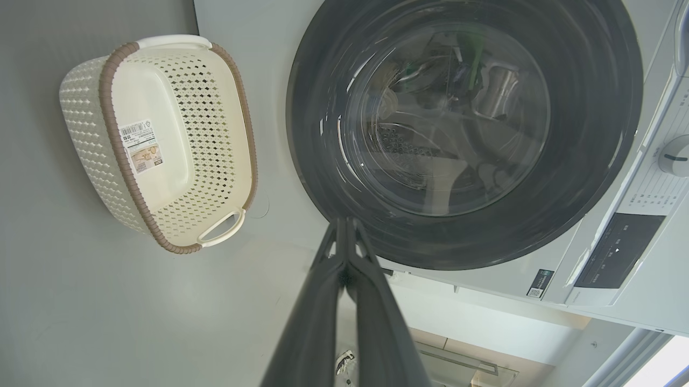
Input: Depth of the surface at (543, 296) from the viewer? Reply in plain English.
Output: The range from the camera to the surface at (543, 296) is 0.467 m.
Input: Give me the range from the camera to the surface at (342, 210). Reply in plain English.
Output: As far as I can tell, the surface at (342, 210) is 0.489 m from the camera.
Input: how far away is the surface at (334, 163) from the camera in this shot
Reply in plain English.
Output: The surface at (334, 163) has a depth from the camera of 0.500 m.
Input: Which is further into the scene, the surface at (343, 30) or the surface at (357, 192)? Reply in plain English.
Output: Comparing the surface at (357, 192) and the surface at (343, 30), the more distant object is the surface at (357, 192).
